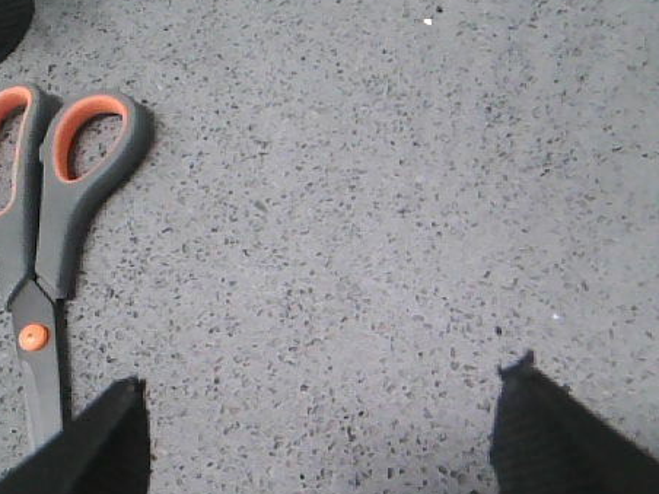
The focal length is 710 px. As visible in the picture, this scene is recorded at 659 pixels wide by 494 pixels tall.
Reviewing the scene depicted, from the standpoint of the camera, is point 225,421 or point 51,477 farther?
point 225,421

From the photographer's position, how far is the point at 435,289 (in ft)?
0.81

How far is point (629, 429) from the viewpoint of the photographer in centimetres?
21.8

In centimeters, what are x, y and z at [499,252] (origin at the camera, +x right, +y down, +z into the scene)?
(6.0, 0.2, 25.2)

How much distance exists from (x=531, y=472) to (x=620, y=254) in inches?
6.53

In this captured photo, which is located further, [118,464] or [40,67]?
[40,67]

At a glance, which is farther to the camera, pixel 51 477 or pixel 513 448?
pixel 513 448

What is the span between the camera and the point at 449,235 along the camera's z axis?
0.847 feet

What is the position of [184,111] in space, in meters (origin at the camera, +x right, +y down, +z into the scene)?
(-0.062, -0.058, 0.305)

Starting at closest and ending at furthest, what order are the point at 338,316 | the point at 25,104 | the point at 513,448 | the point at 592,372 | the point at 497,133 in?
the point at 513,448 → the point at 592,372 → the point at 338,316 → the point at 497,133 → the point at 25,104

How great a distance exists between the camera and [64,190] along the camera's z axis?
27.8 centimetres

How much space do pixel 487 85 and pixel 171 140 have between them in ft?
0.43

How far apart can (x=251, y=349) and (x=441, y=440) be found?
0.07 m

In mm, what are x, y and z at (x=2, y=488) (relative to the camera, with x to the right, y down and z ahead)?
(-37, 27, 82)

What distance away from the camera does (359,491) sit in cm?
21.9

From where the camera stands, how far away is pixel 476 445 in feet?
0.73

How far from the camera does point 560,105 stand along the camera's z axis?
28.0 cm

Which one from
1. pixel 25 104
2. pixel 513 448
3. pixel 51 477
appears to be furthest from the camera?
pixel 25 104

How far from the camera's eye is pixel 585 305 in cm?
23.8

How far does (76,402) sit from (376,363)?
0.10m

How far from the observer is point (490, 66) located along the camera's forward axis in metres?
0.29

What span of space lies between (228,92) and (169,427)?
0.14 metres
